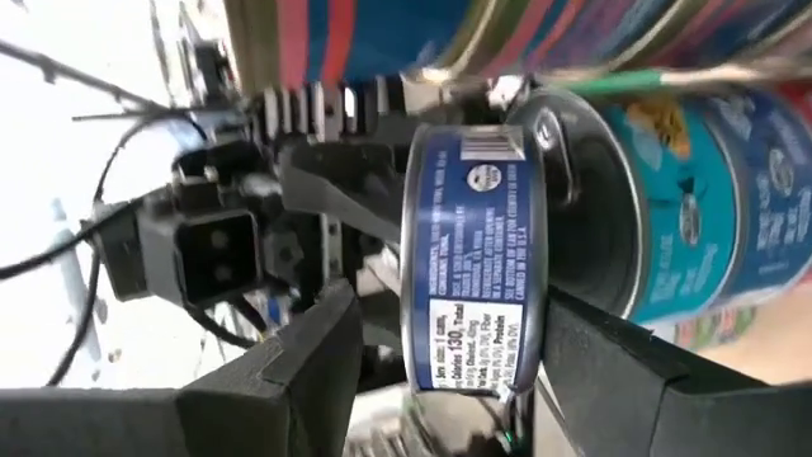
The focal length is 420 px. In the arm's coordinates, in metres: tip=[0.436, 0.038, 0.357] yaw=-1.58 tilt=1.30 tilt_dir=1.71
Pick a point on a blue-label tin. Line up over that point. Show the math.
Blue-label tin: at (472, 254)
Spot straight below the gripper: (593, 275)
Offset right in the picture ≈ 0.008 m (measured parallel to the ground, though from here the point appears left of the landing spot)
Offset up in the picture ≈ 0.019 m
Picture right, in the arm's axes = (cos(yaw), sin(yaw)) = (cos(-1.58), sin(-1.58)) = (-0.009, -1.000)
Picture up, in the arm's axes = (-sin(yaw), cos(yaw)) = (1.000, -0.009)
Move = offset right × picture right + offset up × picture up = 0.008 × (-0.009, -1.000) + 0.019 × (1.000, -0.009) = (0.019, -0.008) m
New position = tip + move = (0.436, 0.038) + (0.019, -0.008) = (0.455, 0.030) m
Distance to move = √(0.019² + (-0.008)²) = 0.021 m
Already lined up (within 0.02 m)? 0.021 ≥ 0.02, so no
